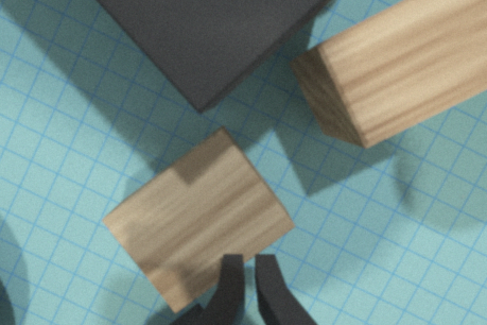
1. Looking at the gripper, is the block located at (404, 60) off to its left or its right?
right
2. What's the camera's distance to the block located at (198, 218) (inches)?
5.9
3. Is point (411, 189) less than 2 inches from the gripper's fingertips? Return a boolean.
False
